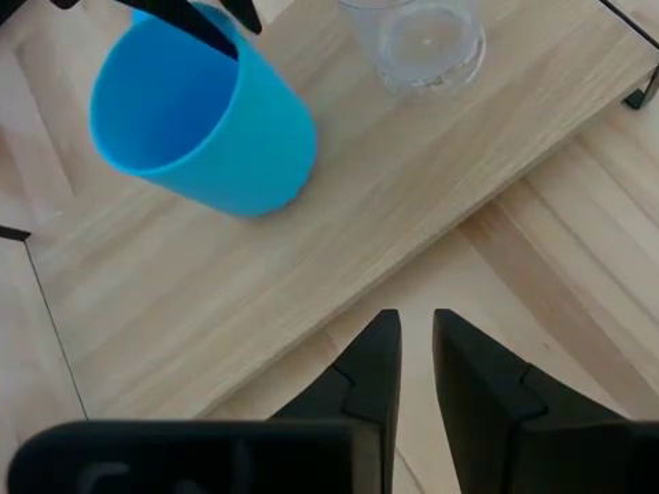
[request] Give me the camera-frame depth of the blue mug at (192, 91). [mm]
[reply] 239
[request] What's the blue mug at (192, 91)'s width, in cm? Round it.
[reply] 8
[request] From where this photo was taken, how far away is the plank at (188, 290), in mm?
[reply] 289
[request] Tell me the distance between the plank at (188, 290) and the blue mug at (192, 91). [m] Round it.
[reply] 0.12
